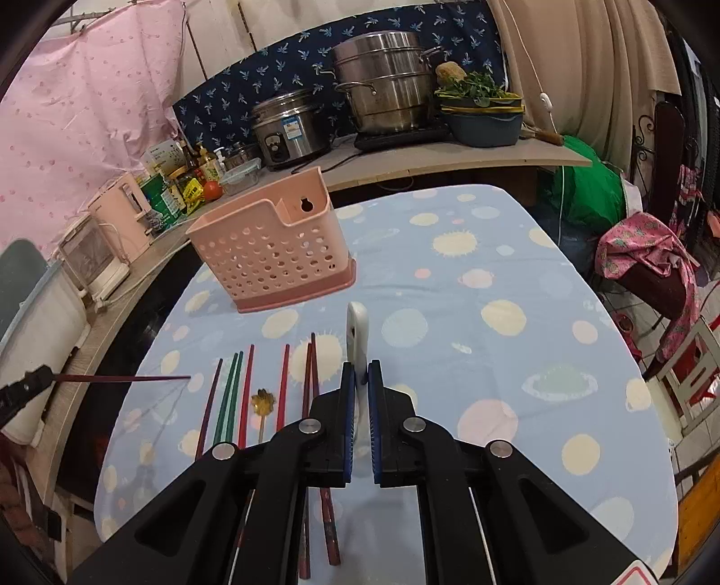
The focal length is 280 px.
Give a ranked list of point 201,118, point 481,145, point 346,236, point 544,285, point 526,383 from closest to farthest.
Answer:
1. point 526,383
2. point 544,285
3. point 346,236
4. point 481,145
5. point 201,118

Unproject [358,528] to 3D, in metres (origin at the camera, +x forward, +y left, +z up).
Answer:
(0.156, 0.002, -0.166)

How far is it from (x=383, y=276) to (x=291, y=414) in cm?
19.8

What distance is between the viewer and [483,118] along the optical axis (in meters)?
0.518

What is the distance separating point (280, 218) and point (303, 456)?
26.7cm

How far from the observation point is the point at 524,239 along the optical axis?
13.13 inches

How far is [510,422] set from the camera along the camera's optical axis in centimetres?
18.1

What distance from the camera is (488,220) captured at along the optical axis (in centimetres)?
38.7

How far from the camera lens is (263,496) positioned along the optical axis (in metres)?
0.047

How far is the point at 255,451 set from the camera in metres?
0.066

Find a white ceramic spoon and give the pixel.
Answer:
(357, 331)

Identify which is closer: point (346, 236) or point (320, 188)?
point (320, 188)

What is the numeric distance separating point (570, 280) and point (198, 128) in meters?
1.473

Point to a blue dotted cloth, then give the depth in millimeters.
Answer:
[495,315], 260 millimeters

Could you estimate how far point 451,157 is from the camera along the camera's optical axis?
57.0 cm

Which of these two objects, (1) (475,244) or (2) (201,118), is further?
(2) (201,118)

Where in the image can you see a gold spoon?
[263,405]

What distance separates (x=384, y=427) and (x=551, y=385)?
195 millimetres

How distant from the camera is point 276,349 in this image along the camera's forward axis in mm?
312

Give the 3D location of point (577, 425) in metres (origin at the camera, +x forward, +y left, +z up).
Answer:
(0.157, -0.172, -0.098)

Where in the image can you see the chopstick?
(122, 379)

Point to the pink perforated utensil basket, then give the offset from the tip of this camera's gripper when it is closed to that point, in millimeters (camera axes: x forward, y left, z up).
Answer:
(270, 252), offset (185, 109, 96)
